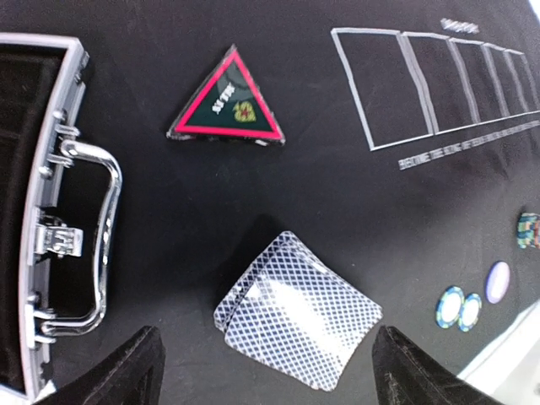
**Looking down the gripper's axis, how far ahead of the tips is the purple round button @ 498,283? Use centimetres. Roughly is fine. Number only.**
11

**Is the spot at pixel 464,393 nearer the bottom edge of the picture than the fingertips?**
yes

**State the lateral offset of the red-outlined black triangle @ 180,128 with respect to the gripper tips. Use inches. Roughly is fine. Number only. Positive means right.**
-2

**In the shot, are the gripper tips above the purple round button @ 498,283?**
no

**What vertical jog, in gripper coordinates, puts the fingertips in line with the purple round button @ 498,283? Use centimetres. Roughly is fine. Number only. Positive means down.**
+10

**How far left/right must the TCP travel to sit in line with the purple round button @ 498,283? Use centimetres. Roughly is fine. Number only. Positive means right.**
+25

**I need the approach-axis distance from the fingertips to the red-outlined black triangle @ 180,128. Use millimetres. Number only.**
87

